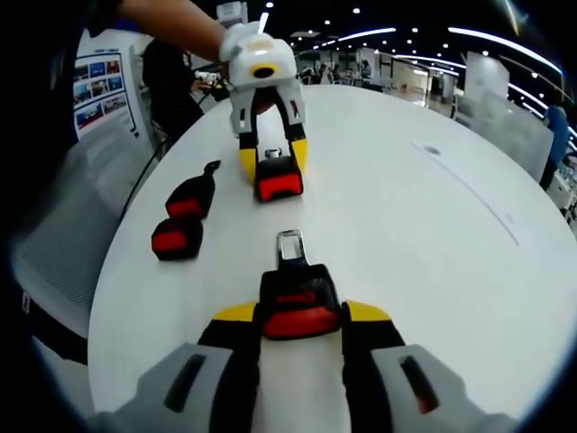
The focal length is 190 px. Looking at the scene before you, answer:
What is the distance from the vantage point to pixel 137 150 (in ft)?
1.068

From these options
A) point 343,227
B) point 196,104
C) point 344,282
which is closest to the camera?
point 344,282

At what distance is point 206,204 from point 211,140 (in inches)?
12.15

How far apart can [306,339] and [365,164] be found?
0.246m

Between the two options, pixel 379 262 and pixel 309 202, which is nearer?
pixel 379 262

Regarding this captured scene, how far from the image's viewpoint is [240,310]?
9.1 cm

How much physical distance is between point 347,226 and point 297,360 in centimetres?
12.7

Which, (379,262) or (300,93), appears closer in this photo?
(379,262)

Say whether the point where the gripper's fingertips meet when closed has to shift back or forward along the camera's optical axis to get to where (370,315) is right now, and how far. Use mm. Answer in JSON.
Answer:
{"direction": "back", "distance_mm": 40}

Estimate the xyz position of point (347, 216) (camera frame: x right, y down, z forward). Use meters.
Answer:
(0.054, -0.006, 0.191)

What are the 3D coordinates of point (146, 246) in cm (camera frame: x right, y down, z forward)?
(-18.3, 3.1, 18.2)

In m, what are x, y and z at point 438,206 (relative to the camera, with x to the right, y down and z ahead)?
(0.180, -0.020, 0.190)

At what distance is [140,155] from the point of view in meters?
0.332

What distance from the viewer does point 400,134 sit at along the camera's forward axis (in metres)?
0.364

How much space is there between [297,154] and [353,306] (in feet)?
0.608

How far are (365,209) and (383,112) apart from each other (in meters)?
0.553

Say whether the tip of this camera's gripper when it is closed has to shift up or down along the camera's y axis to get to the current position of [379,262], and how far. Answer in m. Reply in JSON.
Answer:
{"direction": "up", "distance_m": 0.028}

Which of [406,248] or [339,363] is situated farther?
[406,248]

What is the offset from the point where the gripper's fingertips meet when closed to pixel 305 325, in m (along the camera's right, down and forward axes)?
(0.002, -0.002, -0.026)

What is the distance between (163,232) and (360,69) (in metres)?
6.325

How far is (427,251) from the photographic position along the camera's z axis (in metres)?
0.149

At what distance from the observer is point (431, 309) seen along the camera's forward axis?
110 mm

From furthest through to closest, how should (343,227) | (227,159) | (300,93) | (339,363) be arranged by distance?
(227,159)
(300,93)
(343,227)
(339,363)

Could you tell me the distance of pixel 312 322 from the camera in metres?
0.100

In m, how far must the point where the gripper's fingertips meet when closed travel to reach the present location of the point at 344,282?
0.040

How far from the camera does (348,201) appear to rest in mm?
207

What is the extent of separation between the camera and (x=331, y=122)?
432 mm
